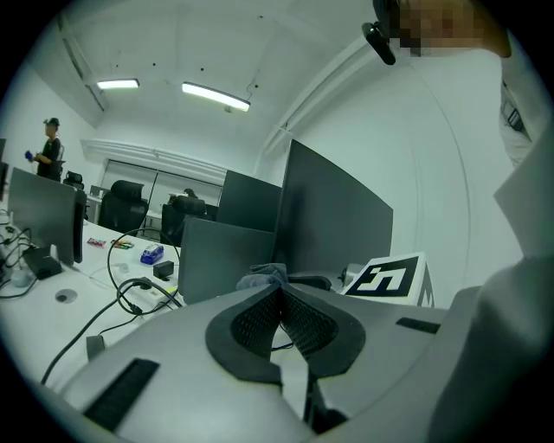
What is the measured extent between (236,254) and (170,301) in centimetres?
24.3

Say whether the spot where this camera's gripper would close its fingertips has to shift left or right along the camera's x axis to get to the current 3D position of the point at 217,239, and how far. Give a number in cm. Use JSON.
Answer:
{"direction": "left", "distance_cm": 15.7}

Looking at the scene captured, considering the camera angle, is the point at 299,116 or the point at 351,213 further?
the point at 299,116

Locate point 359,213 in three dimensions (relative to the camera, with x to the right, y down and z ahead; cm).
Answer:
(24.7, -2.4, 35.8)

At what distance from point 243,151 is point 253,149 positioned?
26.8 cm

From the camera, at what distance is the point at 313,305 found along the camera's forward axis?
7.5 cm

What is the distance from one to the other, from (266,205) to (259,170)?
2.920 metres

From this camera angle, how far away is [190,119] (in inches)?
93.65

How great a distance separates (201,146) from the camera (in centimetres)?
262.9

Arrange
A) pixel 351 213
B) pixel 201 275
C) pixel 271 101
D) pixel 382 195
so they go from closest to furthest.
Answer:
pixel 201 275 → pixel 351 213 → pixel 382 195 → pixel 271 101

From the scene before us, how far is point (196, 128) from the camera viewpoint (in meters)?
2.499

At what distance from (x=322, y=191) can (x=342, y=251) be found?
16.5cm

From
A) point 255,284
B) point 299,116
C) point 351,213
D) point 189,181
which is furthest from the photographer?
point 189,181

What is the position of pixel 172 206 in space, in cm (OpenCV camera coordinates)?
(-110.1, -15.4, 115.1)

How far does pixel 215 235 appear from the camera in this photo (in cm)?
30.3

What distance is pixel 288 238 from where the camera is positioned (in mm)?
243

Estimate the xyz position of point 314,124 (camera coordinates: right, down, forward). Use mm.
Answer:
(643, -1699, 1937)

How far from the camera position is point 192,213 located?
127.8 cm

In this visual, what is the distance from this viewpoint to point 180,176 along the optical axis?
113.36 inches

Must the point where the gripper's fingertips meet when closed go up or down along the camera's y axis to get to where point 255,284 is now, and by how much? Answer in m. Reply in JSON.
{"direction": "down", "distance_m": 0.040}

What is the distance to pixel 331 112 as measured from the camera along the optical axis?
5.162ft

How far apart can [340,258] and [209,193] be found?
11.847 ft

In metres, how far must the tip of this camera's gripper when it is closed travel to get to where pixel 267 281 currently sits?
0.084

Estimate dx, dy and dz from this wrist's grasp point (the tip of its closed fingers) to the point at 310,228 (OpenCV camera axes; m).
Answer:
(0.060, -0.037, 0.157)

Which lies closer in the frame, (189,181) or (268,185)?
(268,185)

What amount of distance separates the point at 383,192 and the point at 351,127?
0.958 metres
